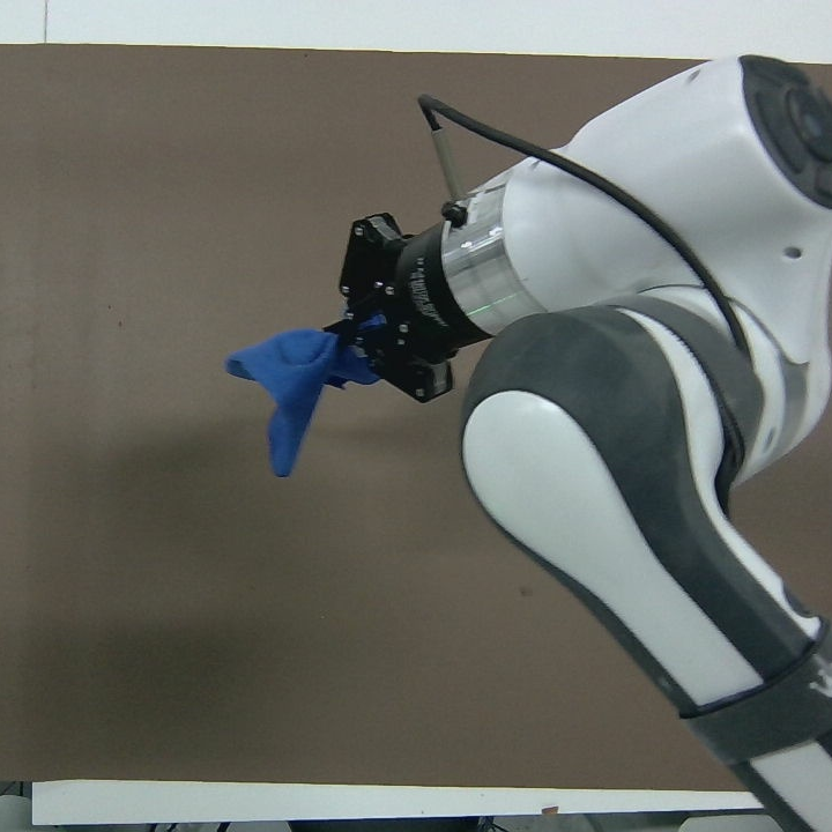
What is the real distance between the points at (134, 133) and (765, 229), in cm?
76.2
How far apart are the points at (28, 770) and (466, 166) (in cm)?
79.0
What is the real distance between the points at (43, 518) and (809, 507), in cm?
81.9
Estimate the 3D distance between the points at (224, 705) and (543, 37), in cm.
81.0
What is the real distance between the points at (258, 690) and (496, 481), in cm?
61.5
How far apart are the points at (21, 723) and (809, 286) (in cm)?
82.5
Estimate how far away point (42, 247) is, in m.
0.863
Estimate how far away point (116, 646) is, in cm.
82.9
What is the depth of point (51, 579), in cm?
83.5
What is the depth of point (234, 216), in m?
0.876
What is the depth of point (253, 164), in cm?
87.9
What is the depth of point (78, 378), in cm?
84.9
